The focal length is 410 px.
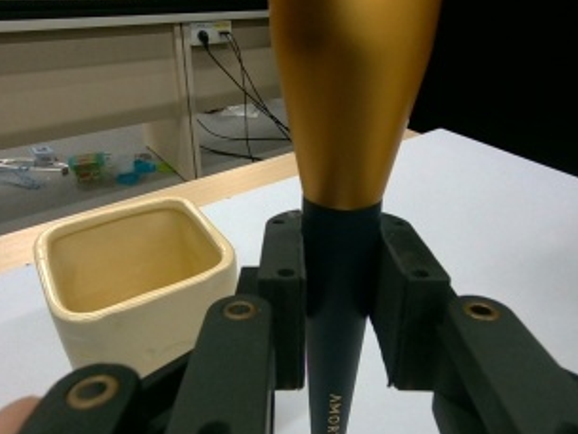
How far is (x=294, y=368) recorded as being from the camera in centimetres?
8.1

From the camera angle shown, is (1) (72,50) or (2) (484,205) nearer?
(2) (484,205)

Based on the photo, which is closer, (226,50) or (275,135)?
(226,50)

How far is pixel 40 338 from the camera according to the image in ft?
0.953

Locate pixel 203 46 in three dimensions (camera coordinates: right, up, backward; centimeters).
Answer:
(-32.5, 65.3, -158.3)

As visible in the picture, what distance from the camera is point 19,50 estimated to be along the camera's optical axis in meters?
1.276

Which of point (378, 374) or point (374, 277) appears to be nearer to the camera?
point (374, 277)

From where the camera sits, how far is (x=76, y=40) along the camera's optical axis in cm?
135.3

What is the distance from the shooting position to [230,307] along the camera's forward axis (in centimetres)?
7.2

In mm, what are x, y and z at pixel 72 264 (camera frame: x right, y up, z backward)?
(-116, -25, -224)

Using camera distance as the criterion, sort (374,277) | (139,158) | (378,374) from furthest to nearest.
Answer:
(139,158) > (378,374) > (374,277)

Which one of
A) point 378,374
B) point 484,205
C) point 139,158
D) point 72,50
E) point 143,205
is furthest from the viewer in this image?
point 139,158

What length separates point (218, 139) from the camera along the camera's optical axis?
2.136 metres

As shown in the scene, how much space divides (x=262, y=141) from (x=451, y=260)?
171.4cm

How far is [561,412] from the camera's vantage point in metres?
0.047

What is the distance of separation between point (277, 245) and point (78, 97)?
5.231 feet

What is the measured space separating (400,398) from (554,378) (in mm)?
224

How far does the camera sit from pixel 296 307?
0.077 m

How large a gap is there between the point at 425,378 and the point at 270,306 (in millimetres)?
35

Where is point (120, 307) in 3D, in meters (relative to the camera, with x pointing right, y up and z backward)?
(-0.067, -0.036, -0.166)

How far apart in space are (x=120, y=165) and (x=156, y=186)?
0.251m

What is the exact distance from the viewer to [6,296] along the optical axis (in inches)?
12.72

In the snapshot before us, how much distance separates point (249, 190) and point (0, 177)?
1.904 m
